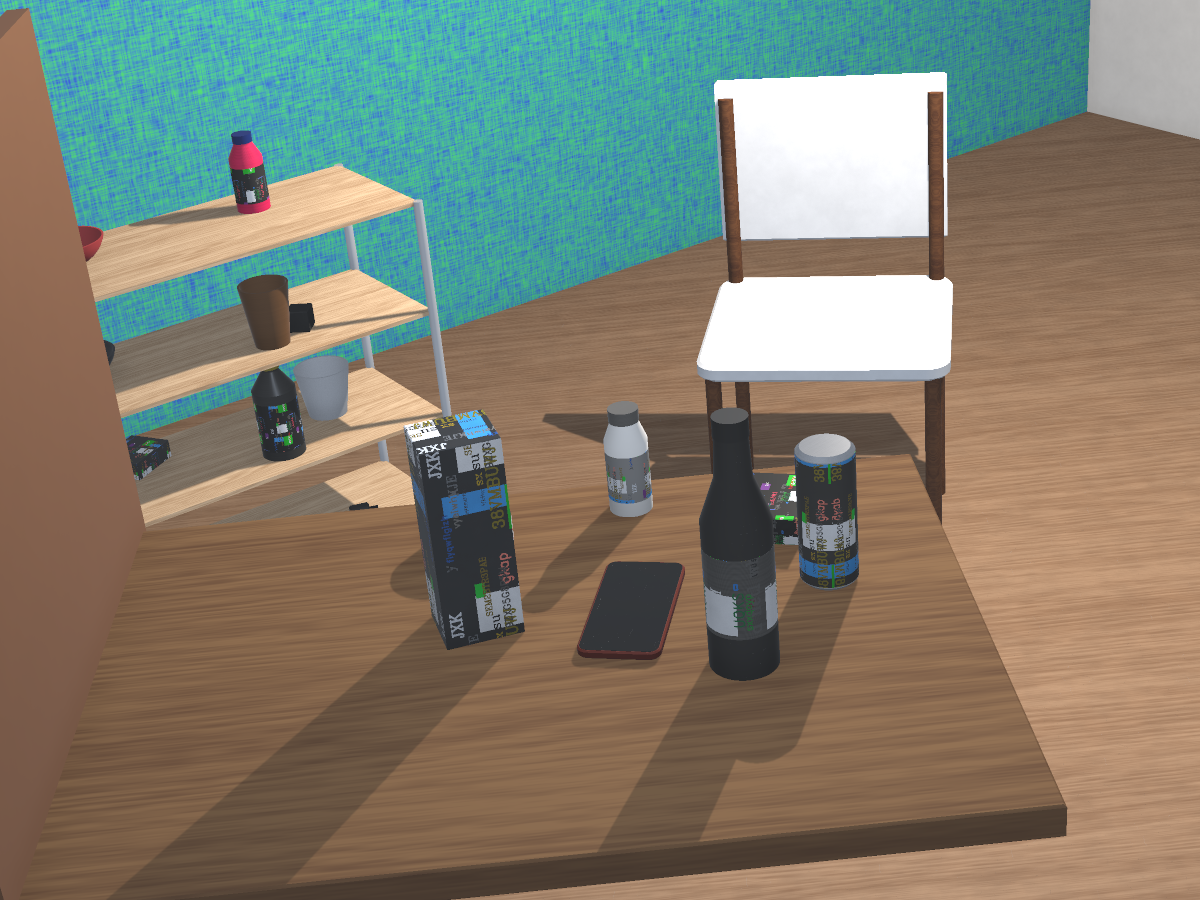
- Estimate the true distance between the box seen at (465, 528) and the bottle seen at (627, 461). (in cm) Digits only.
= 25
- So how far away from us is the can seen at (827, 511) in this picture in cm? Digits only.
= 164
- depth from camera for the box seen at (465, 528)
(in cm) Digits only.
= 160
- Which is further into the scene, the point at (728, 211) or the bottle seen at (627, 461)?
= point at (728, 211)
